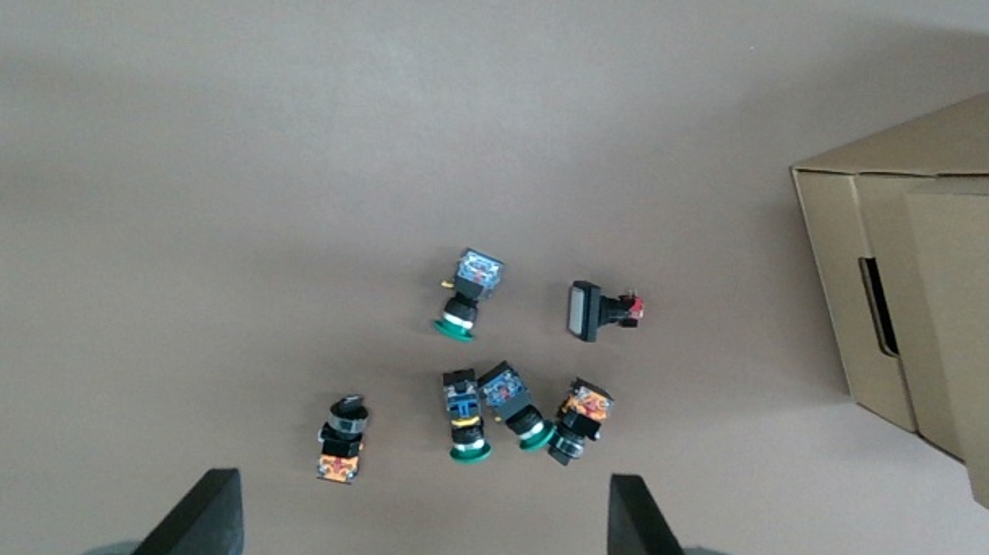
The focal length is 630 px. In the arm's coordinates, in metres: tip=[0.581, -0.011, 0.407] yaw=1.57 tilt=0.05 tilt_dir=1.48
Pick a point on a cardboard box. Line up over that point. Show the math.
Cardboard box: at (893, 223)
Where the gripper would land: (433, 270)
Error right in the picture ≈ 0.339 m
Error up in the picture ≈ 0.046 m
Picture right, in the arm's axes = (cos(yaw), sin(yaw)) = (cos(1.57), sin(1.57)) = (0.001, 1.000)
Picture up, in the arm's axes = (-sin(yaw), cos(yaw)) = (-1.000, 0.001)
Move = error right × picture right + error up × picture up = 0.339 × (0.001, 1.000) + 0.046 × (-1.000, 0.001) = (-0.046, 0.339) m
Target = tip + move = (0.581, -0.011) + (-0.046, 0.339) = (0.535, 0.328) m
Length of the move = √((-0.046)² + 0.339²) = 0.342 m
Lined up already (within 0.02 m)? 0.342 ≥ 0.02, so no
